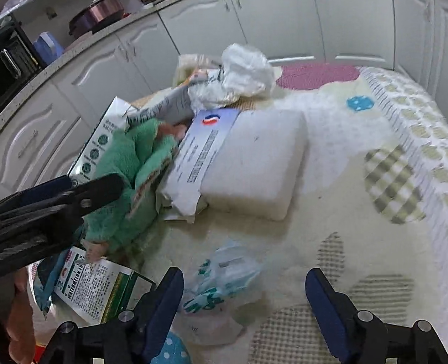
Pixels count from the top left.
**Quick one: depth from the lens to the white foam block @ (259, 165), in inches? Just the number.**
5.5

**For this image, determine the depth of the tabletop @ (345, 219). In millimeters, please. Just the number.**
124

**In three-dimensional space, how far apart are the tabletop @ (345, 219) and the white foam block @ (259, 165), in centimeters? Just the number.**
6.5

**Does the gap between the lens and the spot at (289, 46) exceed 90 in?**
No

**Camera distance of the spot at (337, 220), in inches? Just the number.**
5.0

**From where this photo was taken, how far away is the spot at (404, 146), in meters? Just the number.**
0.138

